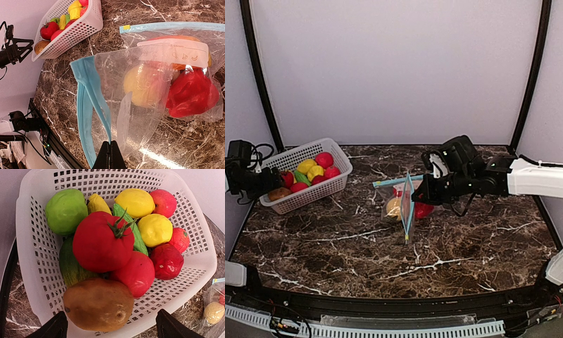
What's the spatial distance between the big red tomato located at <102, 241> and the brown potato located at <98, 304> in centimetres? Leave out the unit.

6.2

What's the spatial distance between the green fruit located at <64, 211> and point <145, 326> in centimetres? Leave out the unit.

18.7

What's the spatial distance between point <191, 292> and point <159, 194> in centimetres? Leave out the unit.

20.7

